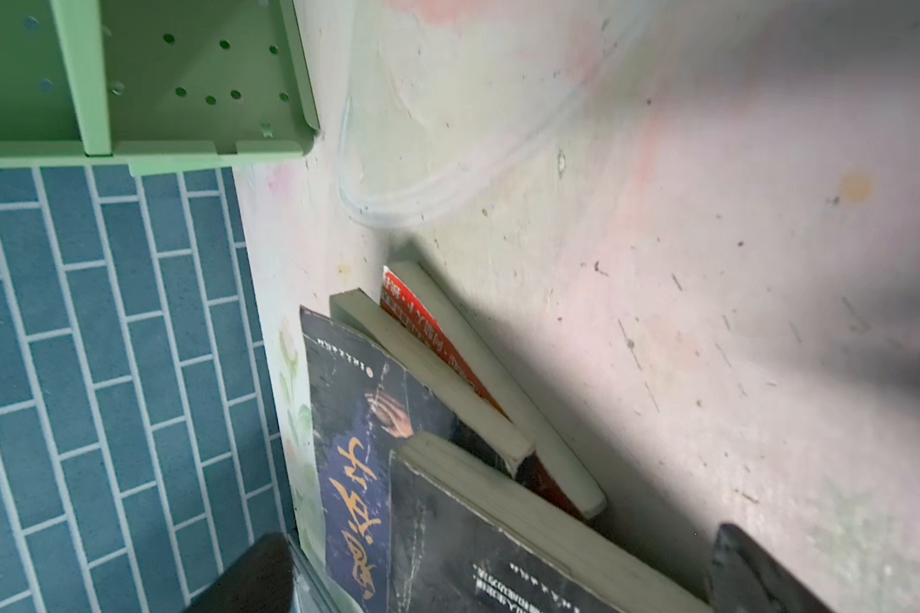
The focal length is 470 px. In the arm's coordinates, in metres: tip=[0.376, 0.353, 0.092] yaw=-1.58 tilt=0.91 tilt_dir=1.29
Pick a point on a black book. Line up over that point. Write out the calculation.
Black book: at (520, 596)
Going straight down, the gripper lands at: (691, 418)
Error right in the picture ~ -0.029 m
Error up in the picture ~ -0.060 m
Picture right, in the arm's axes = (cos(yaw), sin(yaw)) = (cos(-1.58), sin(-1.58)) = (-0.009, -1.000)
Picture up, in the arm's axes = (-sin(yaw), cos(yaw)) = (1.000, -0.009)
Move = error right * picture right + error up * picture up = -0.029 * (-0.009, -1.000) + (-0.060) * (1.000, -0.009) = (-0.060, 0.030) m
Goal = tip + move = (0.376, 0.353) + (-0.060, 0.030) = (0.316, 0.383) m
Length of the move = sqrt((-0.060)**2 + 0.030**2) = 0.067 m
Already lined up (within 0.02 m)? 0.067 >= 0.02, so no
